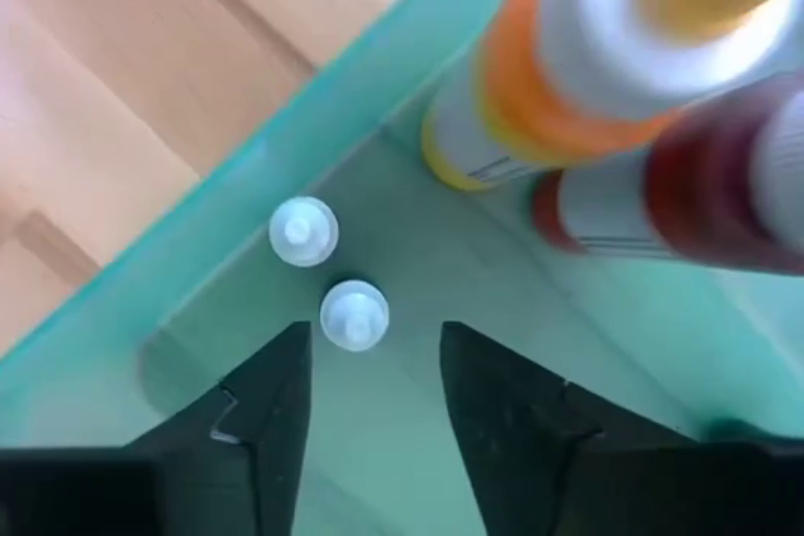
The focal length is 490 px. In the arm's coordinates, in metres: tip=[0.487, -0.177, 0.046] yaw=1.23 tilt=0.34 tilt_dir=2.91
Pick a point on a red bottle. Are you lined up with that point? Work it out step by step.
Red bottle: at (704, 200)
Where the gripper would land: (388, 345)
Error right in the image ≈ 0.053 m
Error up in the image ≈ 0.030 m
Image right, in the arm's axes = (cos(yaw), sin(yaw)) = (cos(1.23), sin(1.23)) = (0.334, 0.942)
Image up, in the arm's axes = (-sin(yaw), cos(yaw)) = (-0.942, 0.334)
Move = error right × image right + error up × image up = 0.053 × (0.334, 0.942) + 0.030 × (-0.942, 0.334) = (-0.011, 0.060) m
Goal = tip + move = (0.487, -0.177) + (-0.011, 0.060) = (0.476, -0.117) m
Distance to move = √((-0.011)² + 0.060²) = 0.061 m
Lined up (within 0.02 m)? 0.061 ≥ 0.02, so no
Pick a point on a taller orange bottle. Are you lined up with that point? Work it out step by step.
Taller orange bottle: at (575, 79)
Where the gripper would land: (388, 345)
Error right in the image ≈ 0.024 m
Error up in the image ≈ 0.046 m
Image right, in the arm's axes = (cos(yaw), sin(yaw)) = (cos(1.23), sin(1.23)) = (0.334, 0.942)
Image up, in the arm's axes = (-sin(yaw), cos(yaw)) = (-0.942, 0.334)
Move = error right × image right + error up × image up = 0.024 × (0.334, 0.942) + 0.046 × (-0.942, 0.334) = (-0.035, 0.038) m
Goal = tip + move = (0.487, -0.177) + (-0.035, 0.038) = (0.452, -0.139) m
Distance to move = √((-0.035)² + 0.038²) = 0.052 m
Lined up (within 0.02 m)? 0.052 ≥ 0.02, so no
